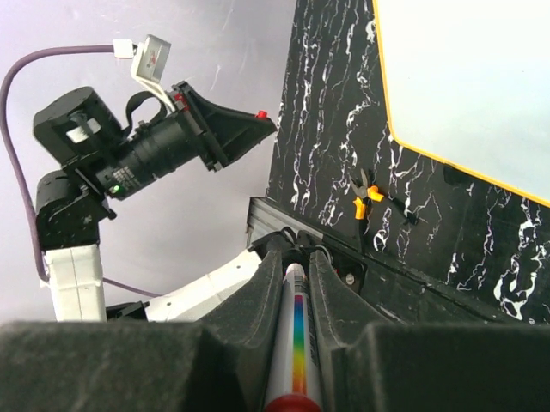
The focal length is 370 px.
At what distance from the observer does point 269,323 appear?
8.3cm

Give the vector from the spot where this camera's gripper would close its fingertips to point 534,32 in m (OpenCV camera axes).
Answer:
(0.208, -0.166, 0.146)

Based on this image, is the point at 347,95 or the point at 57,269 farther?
the point at 347,95

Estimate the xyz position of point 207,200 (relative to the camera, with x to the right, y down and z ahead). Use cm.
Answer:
(-15.8, -1.3, 89.7)

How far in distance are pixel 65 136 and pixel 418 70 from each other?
15.39 inches

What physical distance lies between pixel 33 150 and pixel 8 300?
29.6 cm

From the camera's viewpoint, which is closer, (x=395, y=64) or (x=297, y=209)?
(x=395, y=64)

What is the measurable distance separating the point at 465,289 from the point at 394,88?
11.02 inches

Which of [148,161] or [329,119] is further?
[329,119]

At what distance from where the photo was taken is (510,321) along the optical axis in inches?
16.24

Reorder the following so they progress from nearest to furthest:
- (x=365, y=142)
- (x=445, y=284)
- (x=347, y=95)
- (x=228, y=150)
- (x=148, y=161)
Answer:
(x=148, y=161) → (x=228, y=150) → (x=445, y=284) → (x=365, y=142) → (x=347, y=95)

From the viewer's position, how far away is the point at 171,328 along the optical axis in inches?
1.39

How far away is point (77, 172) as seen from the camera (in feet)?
1.314

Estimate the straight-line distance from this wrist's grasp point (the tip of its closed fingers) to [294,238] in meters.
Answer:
0.545

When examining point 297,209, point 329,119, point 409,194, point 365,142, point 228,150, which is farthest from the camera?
point 297,209

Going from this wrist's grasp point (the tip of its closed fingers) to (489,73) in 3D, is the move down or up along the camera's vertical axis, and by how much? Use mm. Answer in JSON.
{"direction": "up", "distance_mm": 151}

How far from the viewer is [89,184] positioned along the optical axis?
0.408m

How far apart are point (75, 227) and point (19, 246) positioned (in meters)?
0.416

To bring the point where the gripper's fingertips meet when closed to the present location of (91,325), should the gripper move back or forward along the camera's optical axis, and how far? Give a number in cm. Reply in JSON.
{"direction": "back", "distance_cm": 11.3}

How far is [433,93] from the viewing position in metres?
0.429

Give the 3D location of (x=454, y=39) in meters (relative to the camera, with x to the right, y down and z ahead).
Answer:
(0.183, -0.171, 0.367)

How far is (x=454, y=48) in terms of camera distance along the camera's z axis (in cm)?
37.4

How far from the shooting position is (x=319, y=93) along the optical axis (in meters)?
0.738

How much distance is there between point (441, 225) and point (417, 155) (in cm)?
10.9

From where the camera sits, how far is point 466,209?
46.5cm

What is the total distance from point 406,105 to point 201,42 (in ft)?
1.625

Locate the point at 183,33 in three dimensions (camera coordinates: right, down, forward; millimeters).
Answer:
(-183, -350, 767)
